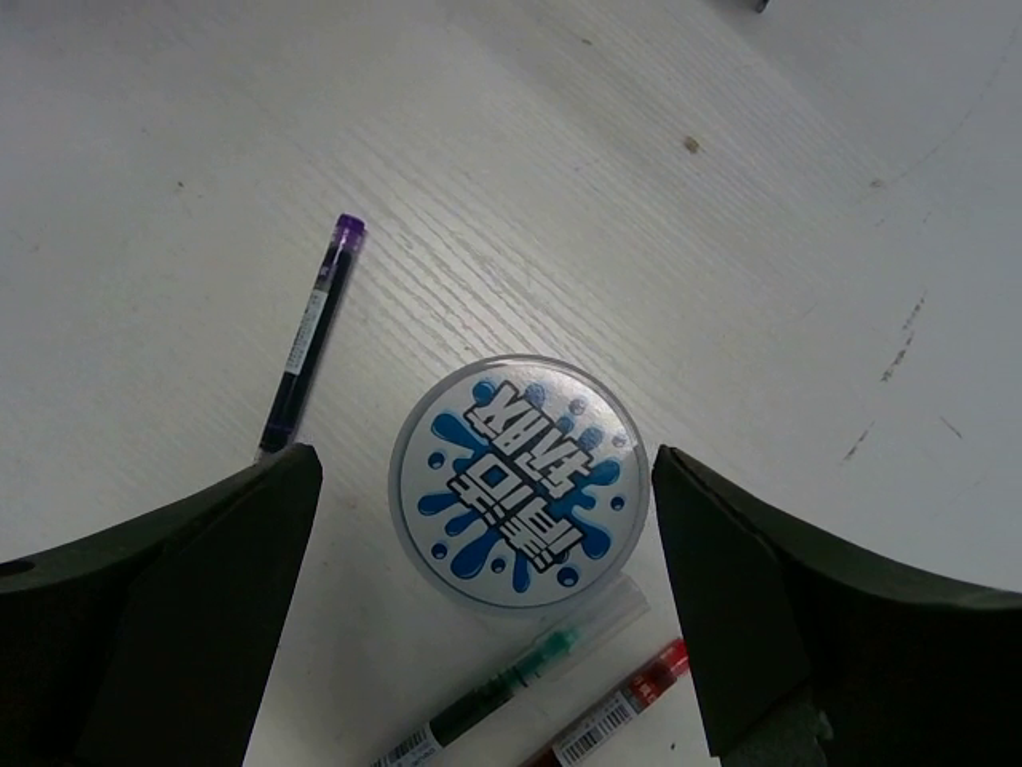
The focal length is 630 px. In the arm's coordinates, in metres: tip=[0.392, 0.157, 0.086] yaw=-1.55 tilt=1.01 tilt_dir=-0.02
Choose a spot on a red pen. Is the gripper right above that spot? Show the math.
Red pen: at (591, 731)
Where the gripper would land: (484, 462)
Offset right in the picture ≈ 0.039 m
Offset up in the picture ≈ -0.089 m
Picture right, in the arm's axes = (cos(yaw), sin(yaw)) = (cos(-1.55), sin(-1.55)) = (0.021, -1.000)
Picture up, in the arm's axes = (-sin(yaw), cos(yaw)) = (1.000, 0.021)
Move = offset right × picture right + offset up × picture up = 0.039 × (0.021, -1.000) + (-0.089) × (1.000, 0.021) = (-0.088, -0.041) m
Target = tip + move = (0.392, 0.157) + (-0.088, -0.041) = (0.304, 0.116) m
Length of the move = √((-0.088)² + (-0.041)²) = 0.097 m
Lined up (within 0.02 m)? 0.097 ≥ 0.02, so no
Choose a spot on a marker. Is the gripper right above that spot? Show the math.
Marker: at (296, 382)
Where the gripper would land: (484, 462)
Offset right in the picture ≈ -0.062 m
Offset up in the picture ≈ 0.027 m
Picture right, in the arm's axes = (cos(yaw), sin(yaw)) = (cos(-1.55), sin(-1.55)) = (0.021, -1.000)
Picture up, in the arm's axes = (-sin(yaw), cos(yaw)) = (1.000, 0.021)
Move = offset right × picture right + offset up × picture up = -0.062 × (0.021, -1.000) + 0.027 × (1.000, 0.021) = (0.026, 0.063) m
Target = tip + move = (0.392, 0.157) + (0.026, 0.063) = (0.418, 0.220) m
Length of the move = √(0.026² + 0.063²) = 0.068 m
Lined up (within 0.02 m)? 0.068 ≥ 0.02, so no
